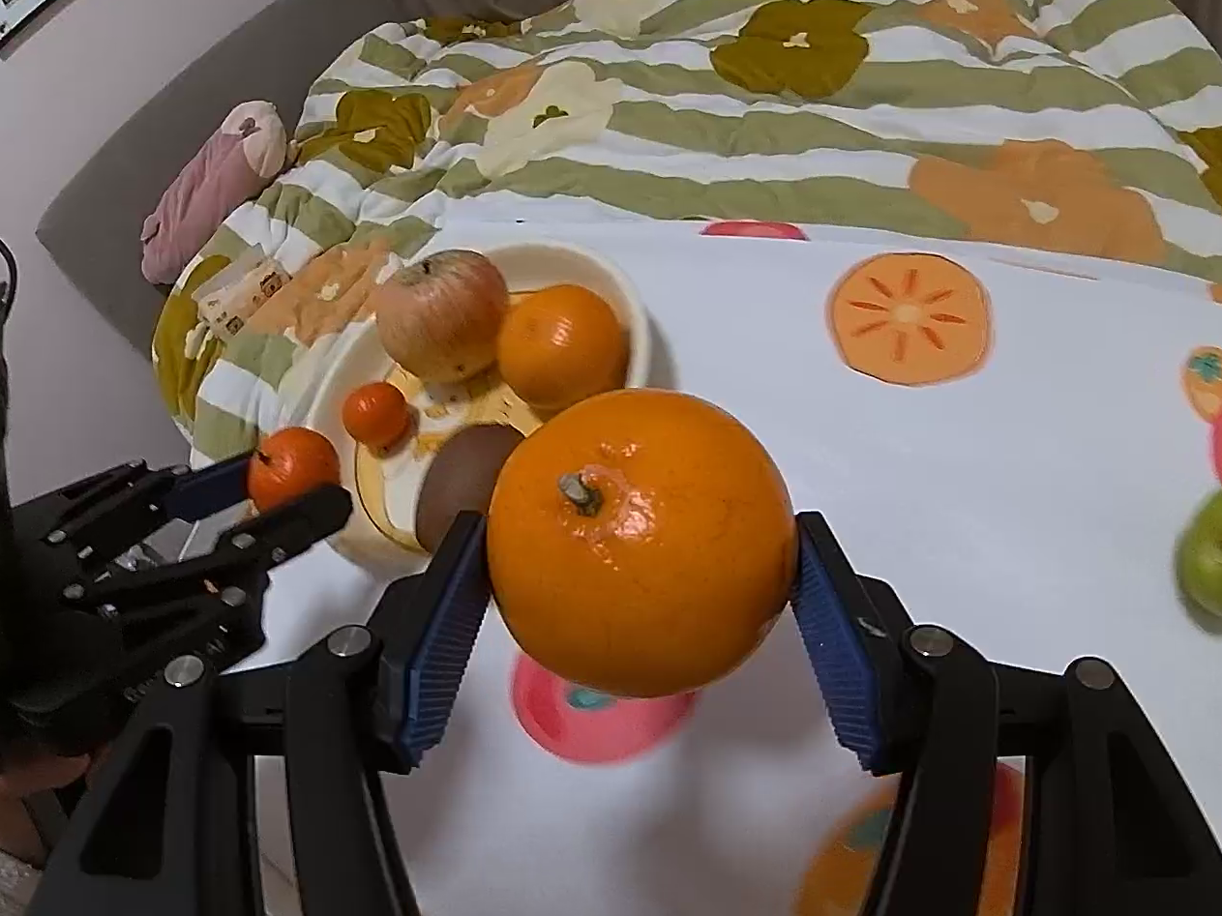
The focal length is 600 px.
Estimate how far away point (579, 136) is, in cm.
79.7
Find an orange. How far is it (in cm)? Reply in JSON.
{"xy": [641, 542], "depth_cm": 8.9}
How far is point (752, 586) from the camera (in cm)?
9.2
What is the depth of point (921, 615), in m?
0.185
